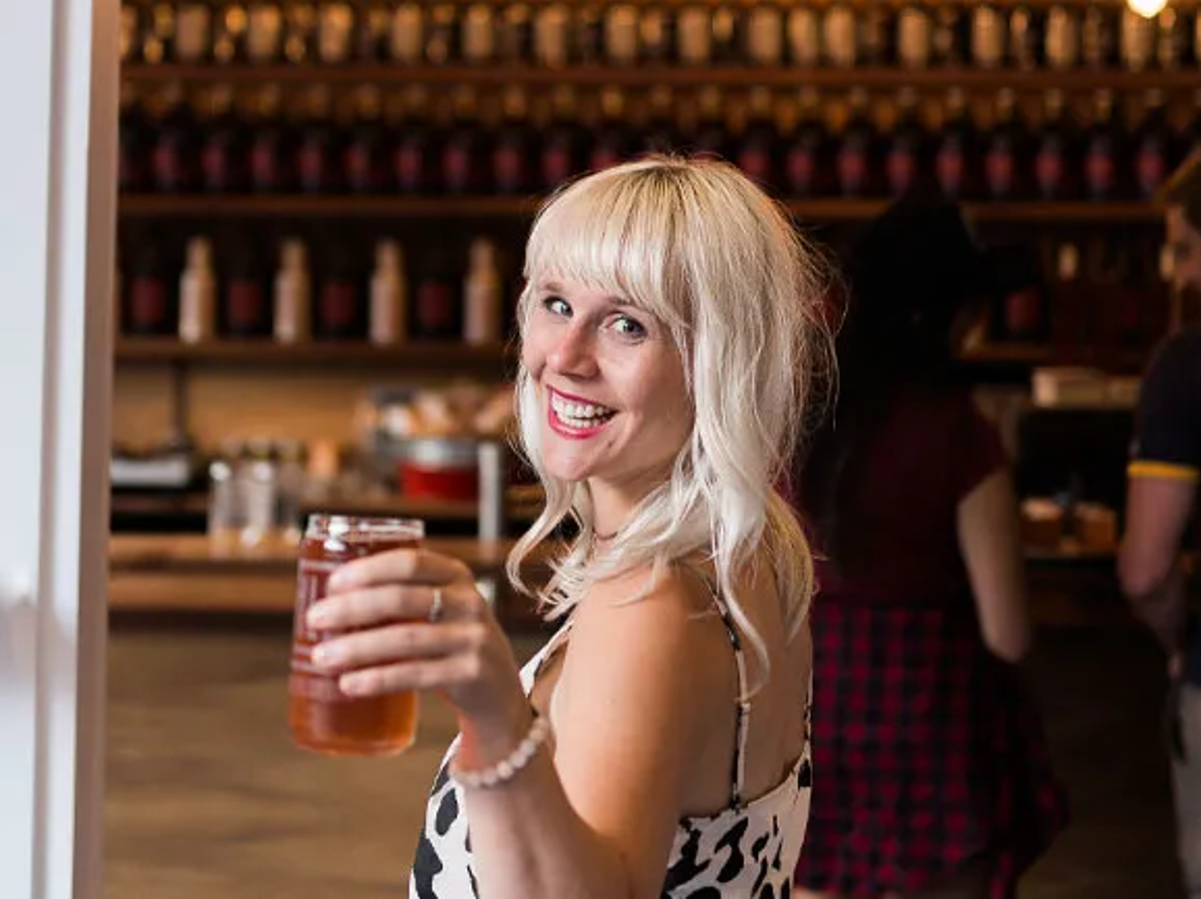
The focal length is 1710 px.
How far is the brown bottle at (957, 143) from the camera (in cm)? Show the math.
Opposite edges: (957, 87), (952, 199)
Actual size ≈ 33.0 cm
Size in pixels = √((957 - 952)² + (199 - 87)²) = 112 px
Depth = focal length × actual size / size in pixels = 1710 × 33.0 / 112 = 503.8 cm
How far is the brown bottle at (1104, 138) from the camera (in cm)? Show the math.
Opposite edges: (1107, 90), (1098, 199)
Actual size ≈ 32.3 cm
Size in pixels = √((1107 - 1098)² + (199 - 90)²) = 109 px
Depth = focal length × actual size / size in pixels = 1710 × 32.3 / 109 = 506.7 cm
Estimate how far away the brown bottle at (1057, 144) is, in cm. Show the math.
Opposite edges: (1061, 91), (1049, 199)
Actual size ≈ 32.3 cm
Size in pixels = √((1061 - 1049)² + (199 - 91)²) = 109 px
Depth = focal length × actual size / size in pixels = 1710 × 32.3 / 109 = 506.7 cm
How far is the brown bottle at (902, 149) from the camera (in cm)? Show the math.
Opposite edges: (906, 86), (903, 196)
Actual size ≈ 32.4 cm
Size in pixels = √((906 - 903)² + (196 - 86)²) = 110 px
Depth = focal length × actual size / size in pixels = 1710 × 32.4 / 110 = 503.7 cm
